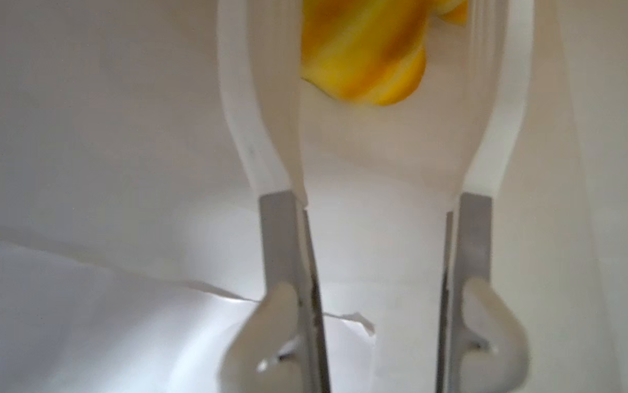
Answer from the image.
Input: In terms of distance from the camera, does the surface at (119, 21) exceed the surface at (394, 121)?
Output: nope
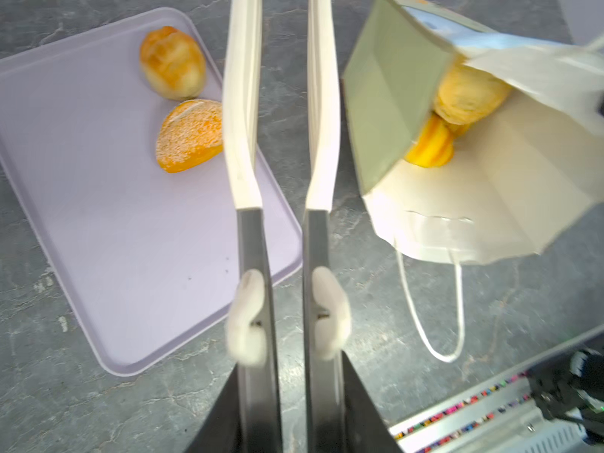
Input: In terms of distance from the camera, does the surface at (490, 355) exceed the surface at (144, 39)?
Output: yep
